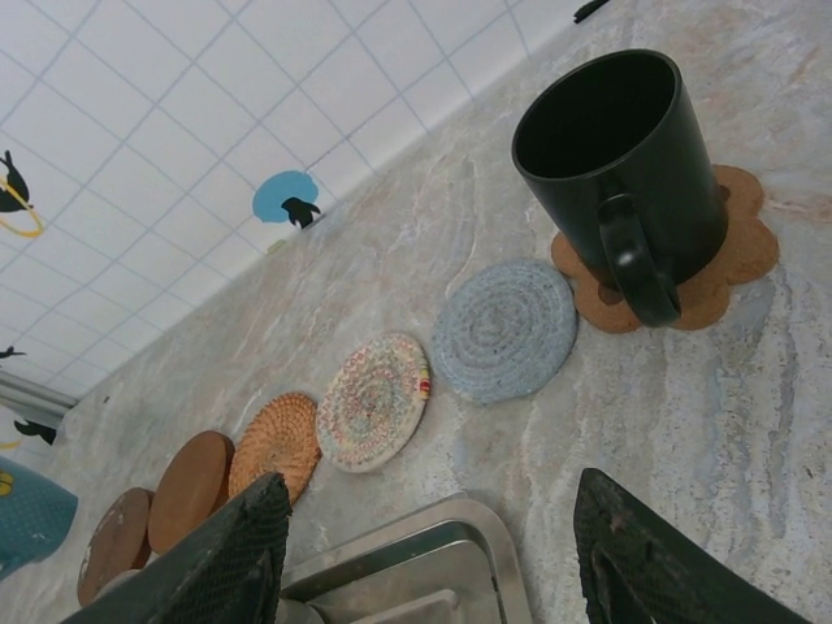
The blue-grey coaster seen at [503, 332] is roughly 9.9cm across.
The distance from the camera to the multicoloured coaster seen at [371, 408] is 36.6cm.
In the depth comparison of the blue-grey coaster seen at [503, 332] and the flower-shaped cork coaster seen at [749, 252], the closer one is the flower-shaped cork coaster.
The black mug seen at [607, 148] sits 27.8cm from the camera.
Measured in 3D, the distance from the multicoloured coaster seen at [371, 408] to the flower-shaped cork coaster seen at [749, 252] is 25.1cm.
